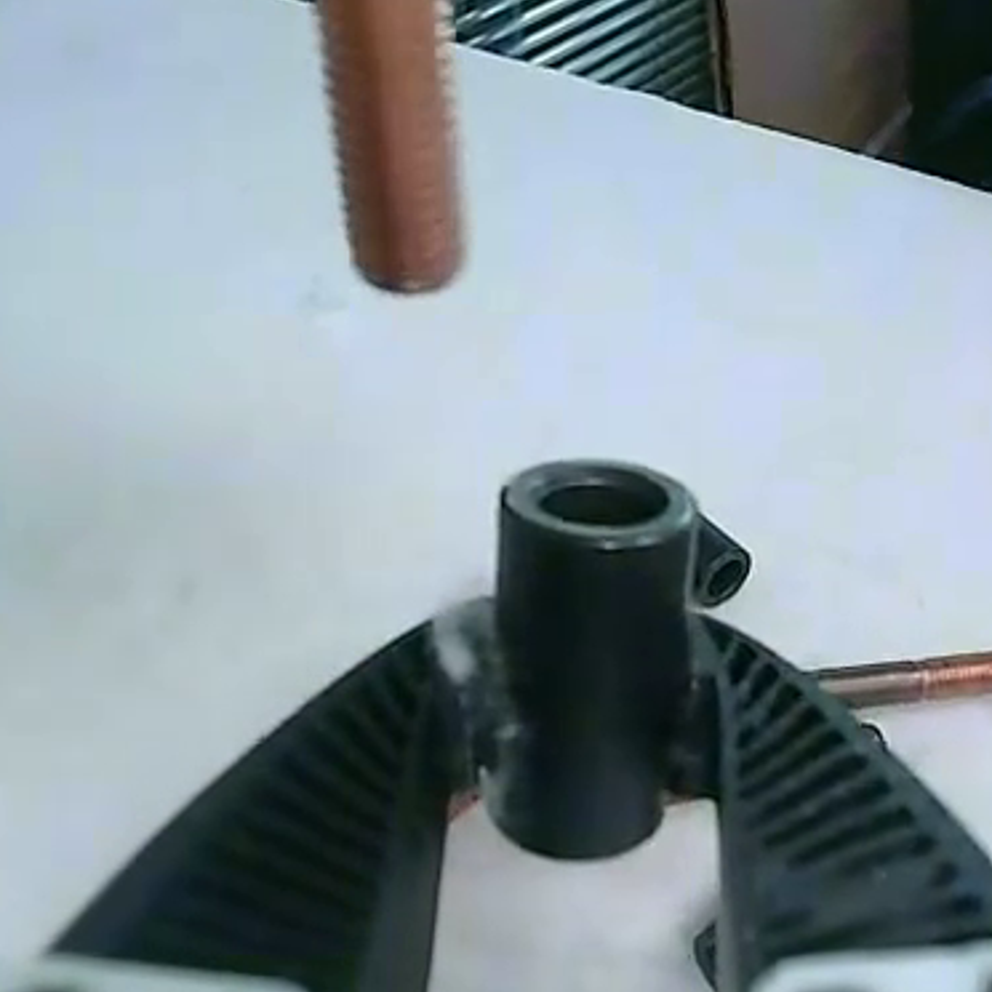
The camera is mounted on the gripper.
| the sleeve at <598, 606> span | 40 millimeters. |
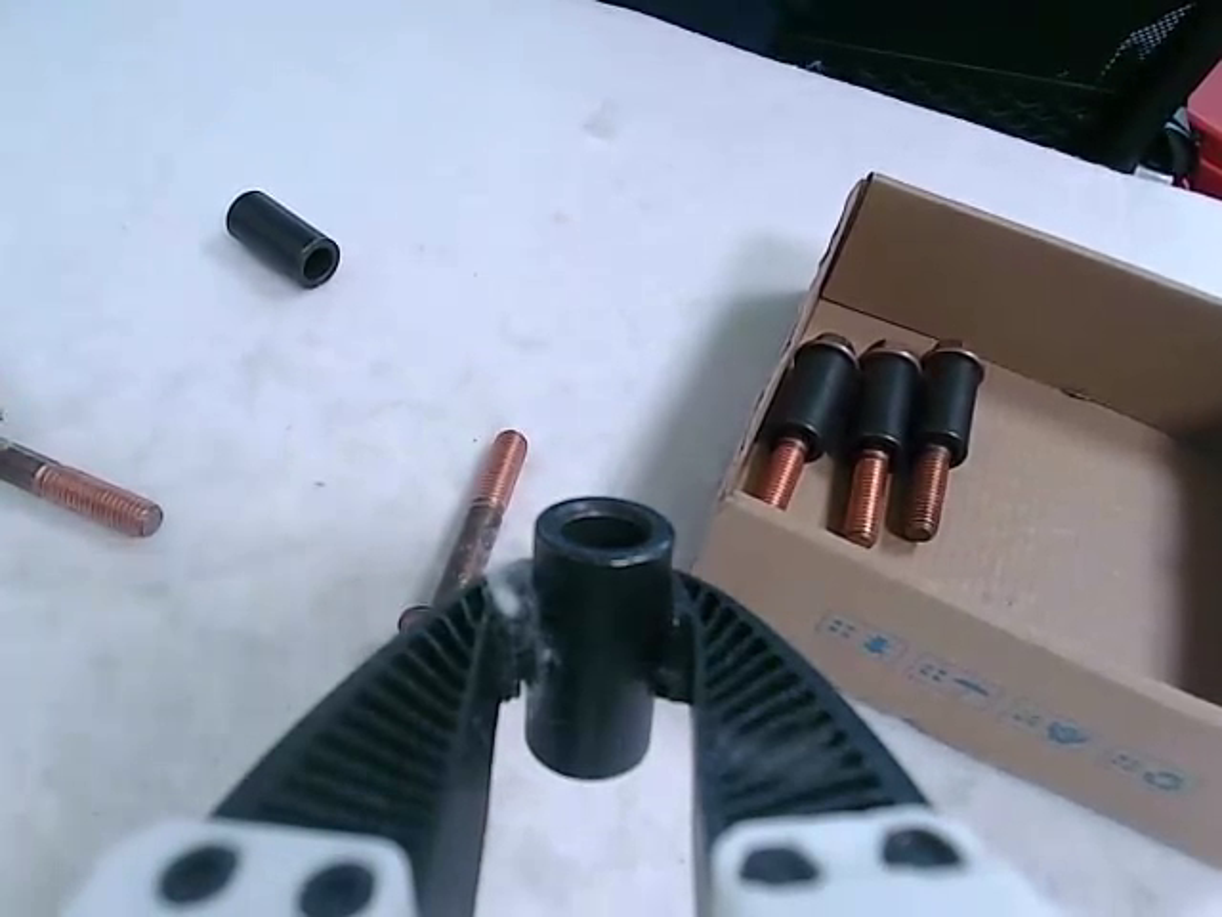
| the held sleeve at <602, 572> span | 42 millimeters. |
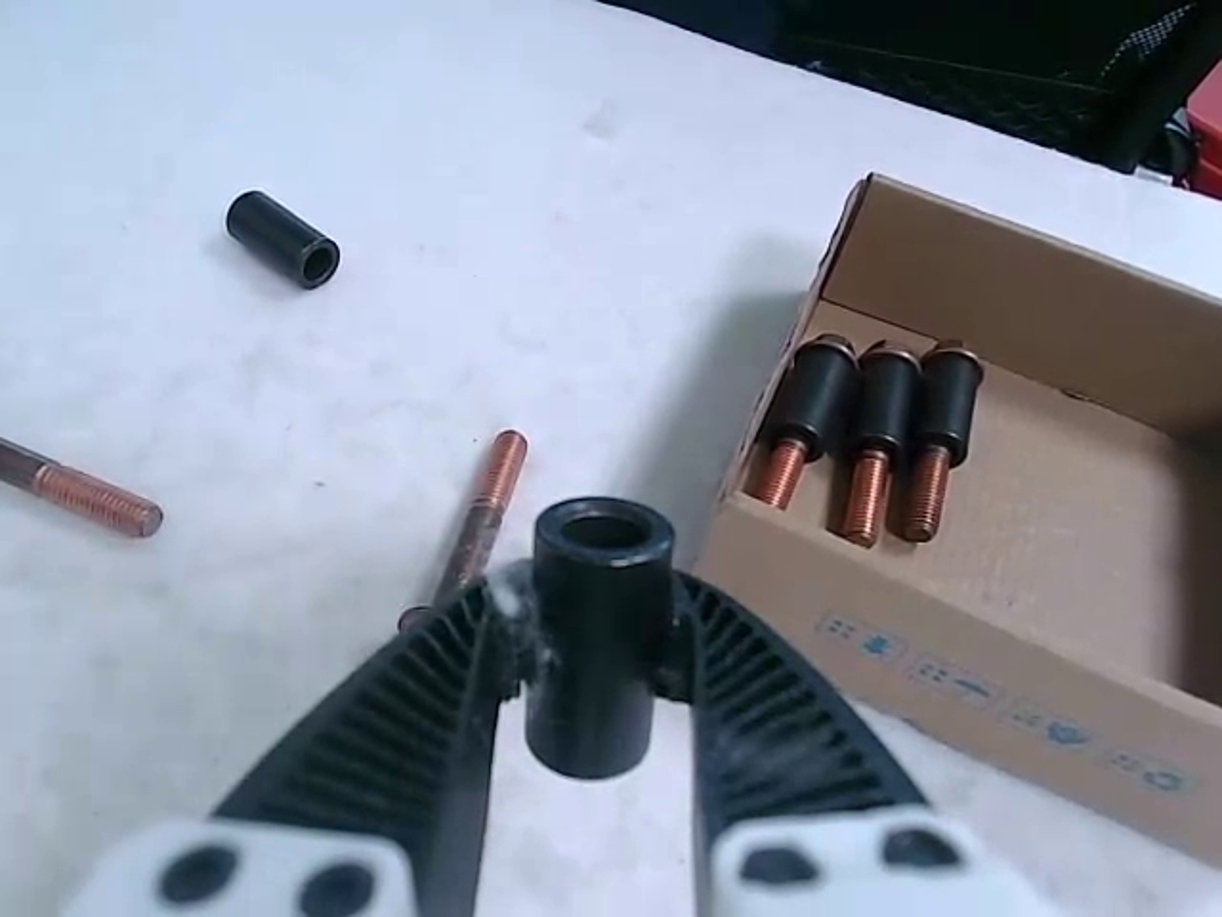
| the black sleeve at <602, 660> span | 42 millimeters. |
